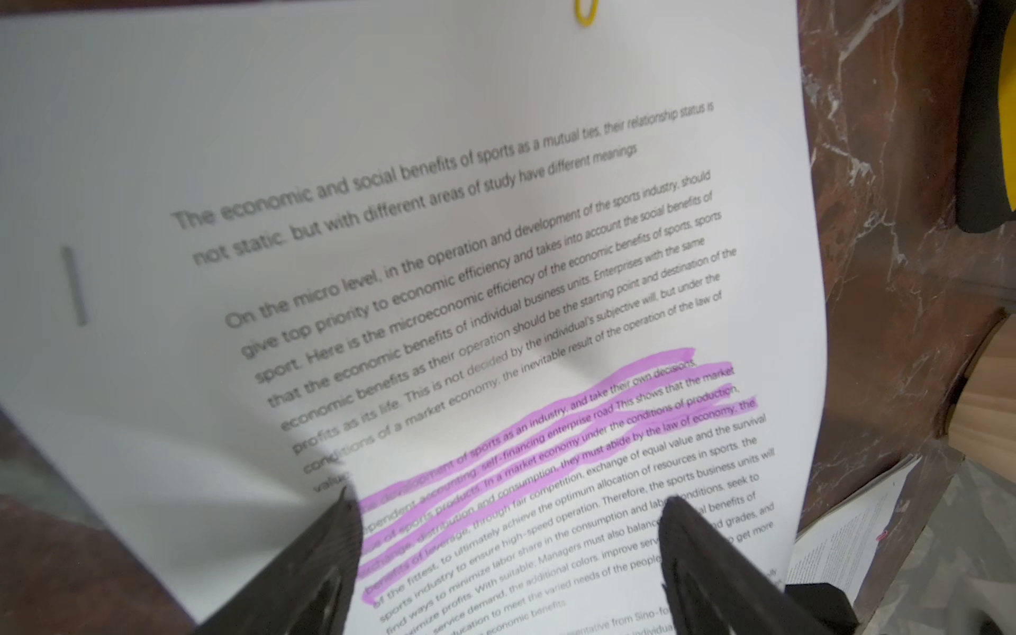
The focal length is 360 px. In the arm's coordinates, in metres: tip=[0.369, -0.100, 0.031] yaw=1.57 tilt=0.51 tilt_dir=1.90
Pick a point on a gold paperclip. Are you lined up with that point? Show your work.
Gold paperclip: at (583, 23)
Where the gripper would land: (475, 467)
Offset right in the picture ≈ 0.032 m
Offset up in the picture ≈ 0.115 m
Picture right, in the arm's axes = (cos(yaw), sin(yaw)) = (cos(1.57), sin(1.57)) = (0.001, 1.000)
Picture up, in the arm's axes = (-sin(yaw), cos(yaw)) = (-1.000, 0.001)
Move = offset right × picture right + offset up × picture up = 0.032 × (0.001, 1.000) + 0.115 × (-1.000, 0.001) = (-0.115, 0.032) m
Goal = tip + move = (0.369, -0.100) + (-0.115, 0.032) = (0.254, -0.068) m
Distance to move = √((-0.115)² + 0.032²) = 0.119 m
Lined up (within 0.02 m)? 0.119 ≥ 0.02, so no
